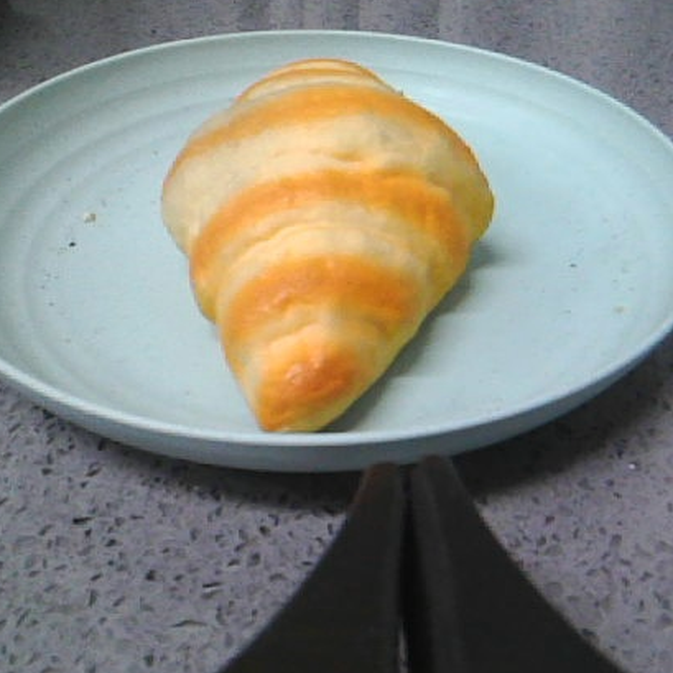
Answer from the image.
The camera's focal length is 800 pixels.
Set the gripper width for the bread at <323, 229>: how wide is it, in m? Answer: 0.075 metres
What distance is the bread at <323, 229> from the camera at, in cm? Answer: 17.6 centimetres
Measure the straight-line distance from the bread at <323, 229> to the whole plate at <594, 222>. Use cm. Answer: 10.0 centimetres
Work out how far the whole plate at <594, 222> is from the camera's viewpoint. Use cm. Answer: 24.3 centimetres
